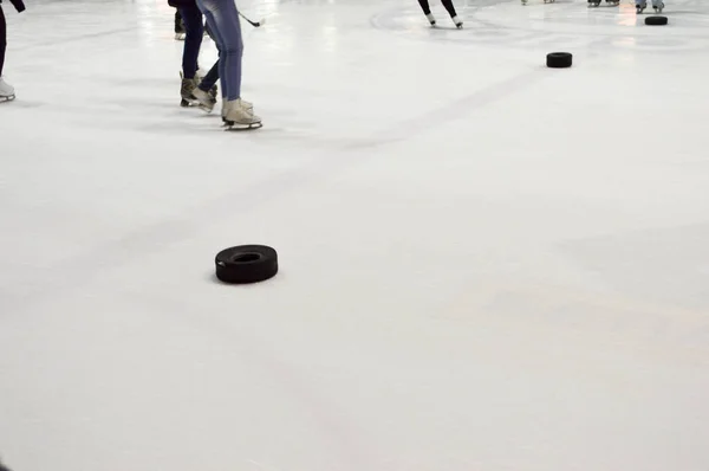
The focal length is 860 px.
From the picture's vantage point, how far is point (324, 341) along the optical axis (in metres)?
1.98

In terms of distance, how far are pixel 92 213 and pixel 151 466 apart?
1.66 meters

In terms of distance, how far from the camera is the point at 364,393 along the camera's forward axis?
1.75 m

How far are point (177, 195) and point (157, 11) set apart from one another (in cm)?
773

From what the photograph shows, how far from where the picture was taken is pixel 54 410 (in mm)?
1710

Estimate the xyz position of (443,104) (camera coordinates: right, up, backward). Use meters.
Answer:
(0.48, 0.70, -4.61)

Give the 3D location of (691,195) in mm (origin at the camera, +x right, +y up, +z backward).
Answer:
(1161, 136, -2961)

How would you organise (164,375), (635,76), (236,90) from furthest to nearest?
(635,76), (236,90), (164,375)

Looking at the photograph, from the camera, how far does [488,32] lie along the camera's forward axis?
24.5 ft

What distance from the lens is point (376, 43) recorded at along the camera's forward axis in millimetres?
7117

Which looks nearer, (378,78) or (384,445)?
(384,445)

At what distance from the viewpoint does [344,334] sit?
6.61 ft

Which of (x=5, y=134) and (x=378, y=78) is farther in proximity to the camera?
(x=378, y=78)

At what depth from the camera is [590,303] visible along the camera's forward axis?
214 centimetres

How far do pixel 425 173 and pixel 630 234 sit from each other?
955 mm

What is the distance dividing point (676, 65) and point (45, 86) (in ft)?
13.3

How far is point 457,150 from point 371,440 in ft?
7.34

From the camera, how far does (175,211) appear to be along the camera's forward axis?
118 inches

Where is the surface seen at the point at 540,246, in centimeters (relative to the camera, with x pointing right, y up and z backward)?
(55, -3, -254)

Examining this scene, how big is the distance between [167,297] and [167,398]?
0.56 m

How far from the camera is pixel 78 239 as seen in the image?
9.01 ft

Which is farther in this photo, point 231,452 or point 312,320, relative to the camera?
point 312,320

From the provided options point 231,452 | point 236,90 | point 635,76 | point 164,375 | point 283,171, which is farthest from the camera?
point 635,76
